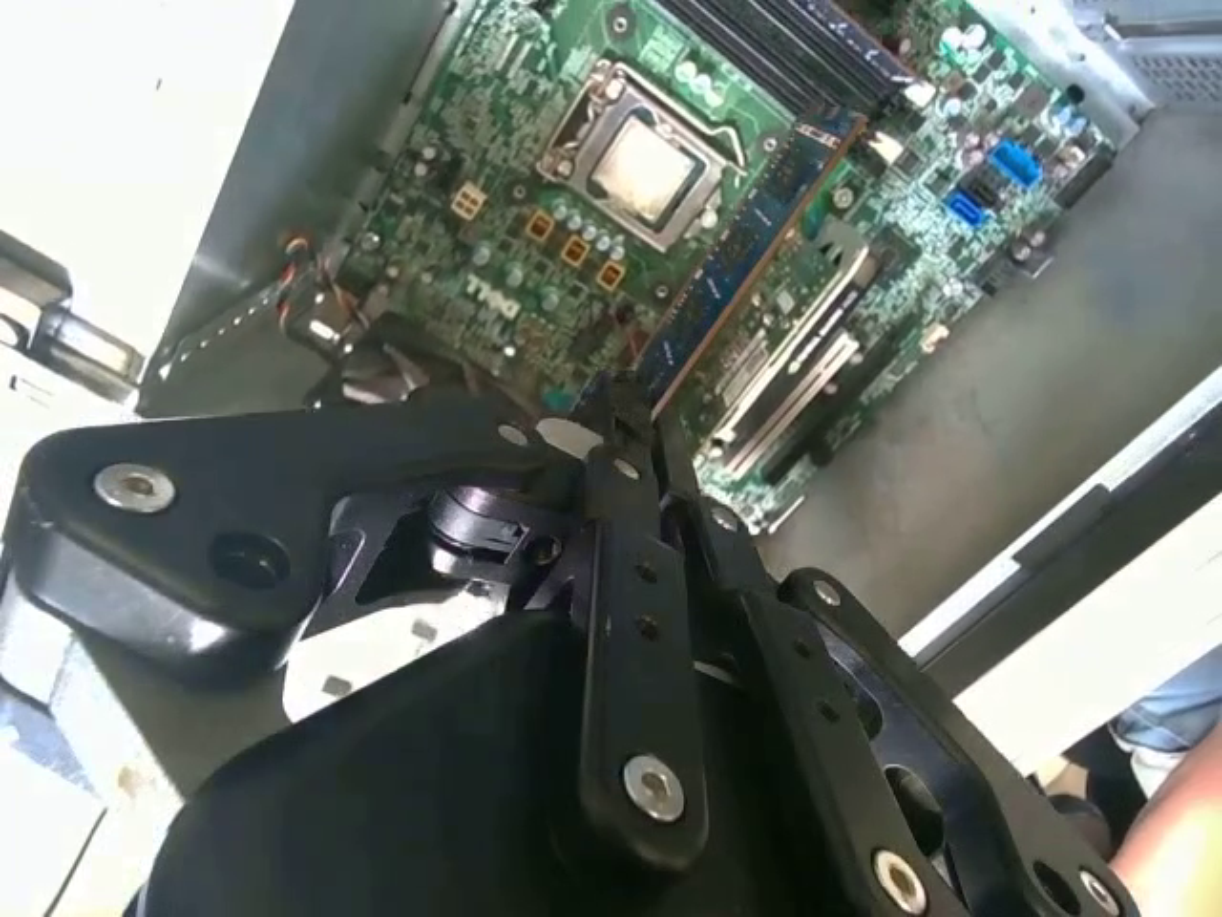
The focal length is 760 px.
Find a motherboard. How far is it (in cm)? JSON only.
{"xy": [766, 306], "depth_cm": 30.9}
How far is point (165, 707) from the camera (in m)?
0.064
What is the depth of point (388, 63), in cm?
26.2
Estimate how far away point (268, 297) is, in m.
0.277
